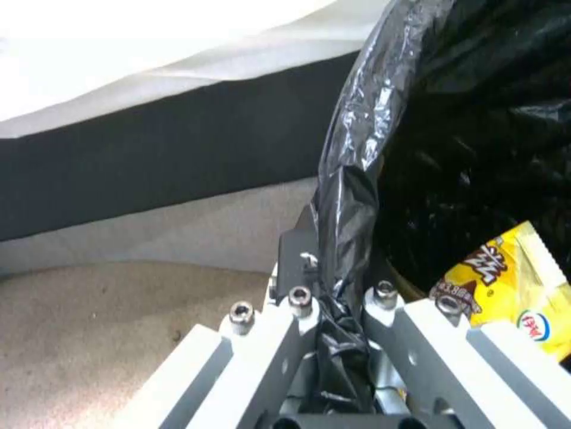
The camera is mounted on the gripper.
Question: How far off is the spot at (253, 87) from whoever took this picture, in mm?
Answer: 259 millimetres

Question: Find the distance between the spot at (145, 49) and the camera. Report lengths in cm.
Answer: 21.4 centimetres

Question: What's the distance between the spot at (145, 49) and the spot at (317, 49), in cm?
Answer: 13.7 centimetres

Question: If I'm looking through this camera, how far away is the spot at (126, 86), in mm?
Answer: 243 millimetres

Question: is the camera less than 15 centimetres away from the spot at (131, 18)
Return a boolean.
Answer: false

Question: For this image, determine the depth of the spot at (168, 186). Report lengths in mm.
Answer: 305 millimetres

